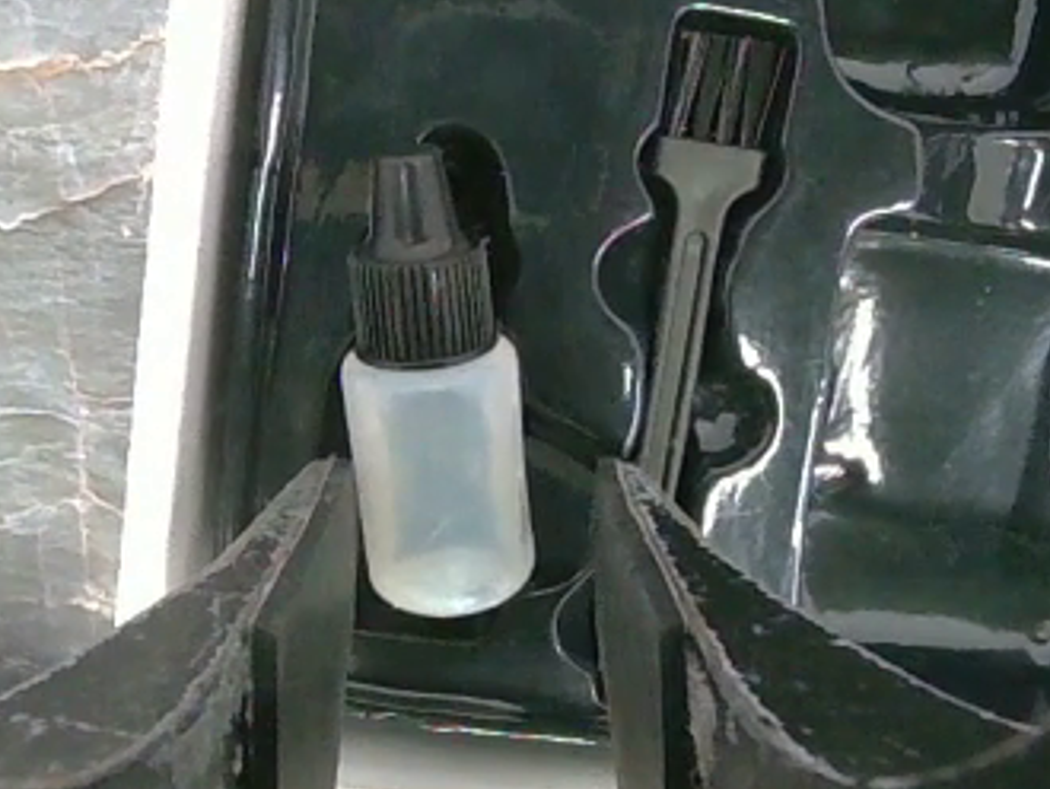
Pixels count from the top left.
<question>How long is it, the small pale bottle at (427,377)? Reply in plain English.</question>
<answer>around 5.5 centimetres</answer>
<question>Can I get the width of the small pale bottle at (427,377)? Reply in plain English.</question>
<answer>I'd put it at 2.1 centimetres.</answer>
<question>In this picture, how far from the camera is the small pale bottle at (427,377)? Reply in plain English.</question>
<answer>Maybe 14.6 centimetres.</answer>
